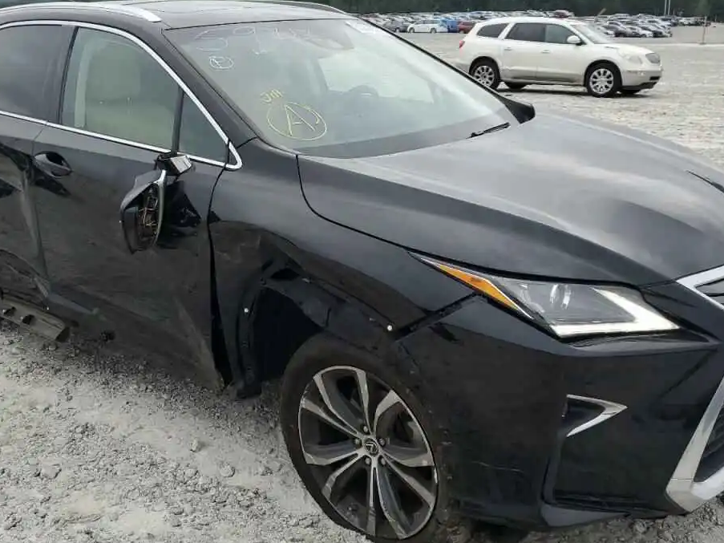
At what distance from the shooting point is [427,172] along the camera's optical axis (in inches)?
112

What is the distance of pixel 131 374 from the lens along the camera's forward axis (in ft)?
13.8

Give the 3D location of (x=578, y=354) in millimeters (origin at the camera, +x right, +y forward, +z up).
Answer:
(580, 2227, -224)

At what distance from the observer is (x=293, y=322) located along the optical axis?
113 inches

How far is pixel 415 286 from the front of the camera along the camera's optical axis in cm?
242

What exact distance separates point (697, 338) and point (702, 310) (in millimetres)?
85

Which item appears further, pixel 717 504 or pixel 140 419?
pixel 140 419

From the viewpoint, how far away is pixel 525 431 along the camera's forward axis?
2.31m

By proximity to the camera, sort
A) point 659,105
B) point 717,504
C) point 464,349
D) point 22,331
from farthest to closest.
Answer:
point 659,105 → point 22,331 → point 717,504 → point 464,349

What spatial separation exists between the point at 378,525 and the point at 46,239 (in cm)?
204

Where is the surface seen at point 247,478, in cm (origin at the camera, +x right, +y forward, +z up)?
(-46, 328, -83)

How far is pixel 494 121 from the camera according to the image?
371 cm

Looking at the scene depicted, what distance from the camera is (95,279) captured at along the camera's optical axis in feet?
11.6

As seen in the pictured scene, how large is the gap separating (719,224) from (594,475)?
0.98 m

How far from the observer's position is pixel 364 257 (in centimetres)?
254

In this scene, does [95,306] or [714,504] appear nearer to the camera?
[714,504]

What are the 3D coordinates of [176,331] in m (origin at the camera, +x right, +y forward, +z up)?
(-0.73, 3.24, -0.24)

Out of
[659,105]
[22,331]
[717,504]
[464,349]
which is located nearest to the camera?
[464,349]

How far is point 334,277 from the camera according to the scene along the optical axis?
2.60 meters

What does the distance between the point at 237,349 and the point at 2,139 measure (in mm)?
1786

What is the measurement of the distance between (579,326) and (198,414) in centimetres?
210

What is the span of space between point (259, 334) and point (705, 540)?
169 cm

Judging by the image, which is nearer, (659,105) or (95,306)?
(95,306)
